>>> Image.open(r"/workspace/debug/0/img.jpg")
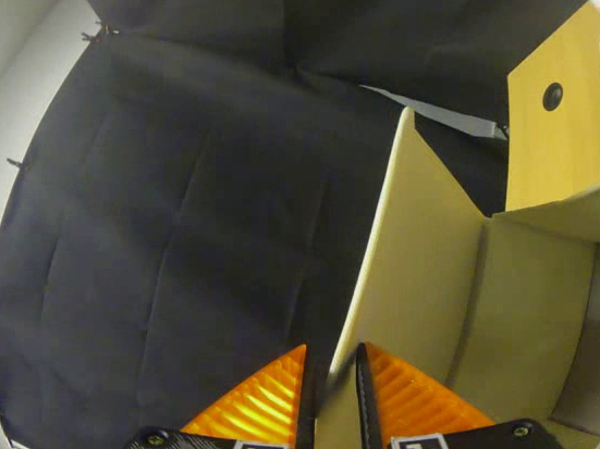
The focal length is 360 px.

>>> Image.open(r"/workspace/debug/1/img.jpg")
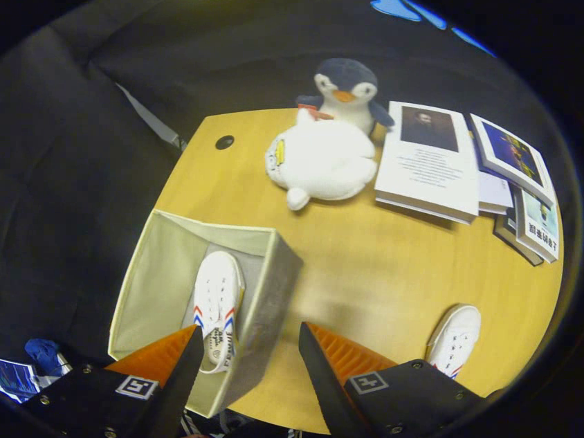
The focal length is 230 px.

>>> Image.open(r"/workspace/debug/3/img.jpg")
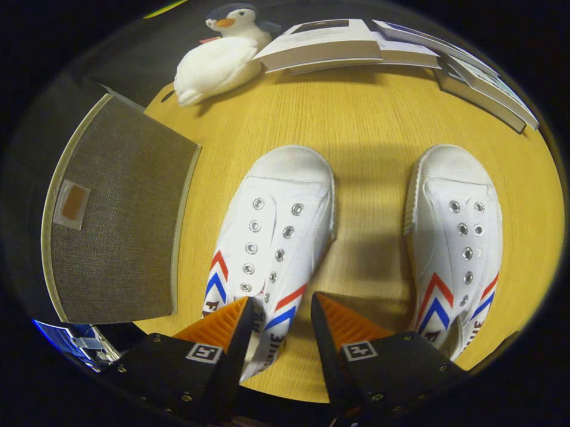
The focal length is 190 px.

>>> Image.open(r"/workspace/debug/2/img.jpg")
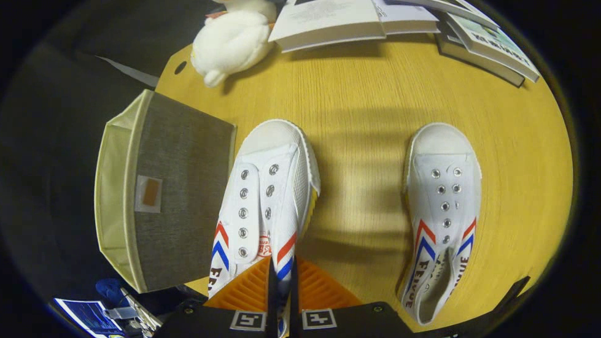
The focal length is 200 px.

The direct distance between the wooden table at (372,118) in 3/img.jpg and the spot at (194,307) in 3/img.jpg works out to 327 mm.
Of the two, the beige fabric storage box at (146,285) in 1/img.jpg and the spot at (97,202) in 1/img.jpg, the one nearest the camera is the beige fabric storage box at (146,285) in 1/img.jpg.
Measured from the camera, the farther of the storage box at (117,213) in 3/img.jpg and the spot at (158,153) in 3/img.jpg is the spot at (158,153) in 3/img.jpg.
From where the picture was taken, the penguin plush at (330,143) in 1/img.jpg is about 336 mm away.
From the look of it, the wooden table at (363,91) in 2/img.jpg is 257 mm from the camera.
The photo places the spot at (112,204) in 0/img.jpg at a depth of 999 mm.
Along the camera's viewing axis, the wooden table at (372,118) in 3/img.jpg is 179 mm out.
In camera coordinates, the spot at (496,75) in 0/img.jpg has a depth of 706 mm.
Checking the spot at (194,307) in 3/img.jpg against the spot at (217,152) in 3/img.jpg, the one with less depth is the spot at (194,307) in 3/img.jpg.
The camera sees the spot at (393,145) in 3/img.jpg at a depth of 166 mm.
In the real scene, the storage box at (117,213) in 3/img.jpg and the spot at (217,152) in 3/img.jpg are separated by 155 mm, point to point.
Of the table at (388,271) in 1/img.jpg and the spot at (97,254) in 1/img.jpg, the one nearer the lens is the table at (388,271) in 1/img.jpg.
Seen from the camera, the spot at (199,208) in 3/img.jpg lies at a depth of 223 mm.
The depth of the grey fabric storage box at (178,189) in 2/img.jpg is 209 mm.
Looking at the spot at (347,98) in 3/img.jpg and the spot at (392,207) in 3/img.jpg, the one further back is the spot at (347,98) in 3/img.jpg.
